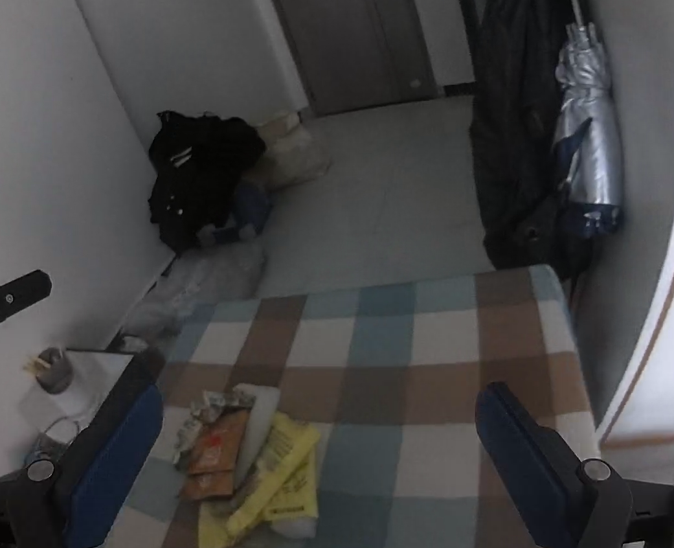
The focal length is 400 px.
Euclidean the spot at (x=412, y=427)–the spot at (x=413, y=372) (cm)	6
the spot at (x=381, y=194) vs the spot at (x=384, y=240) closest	spot at (x=384, y=240)
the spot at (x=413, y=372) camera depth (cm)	35
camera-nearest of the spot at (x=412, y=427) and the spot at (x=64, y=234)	spot at (x=412, y=427)
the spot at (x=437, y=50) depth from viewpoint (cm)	208
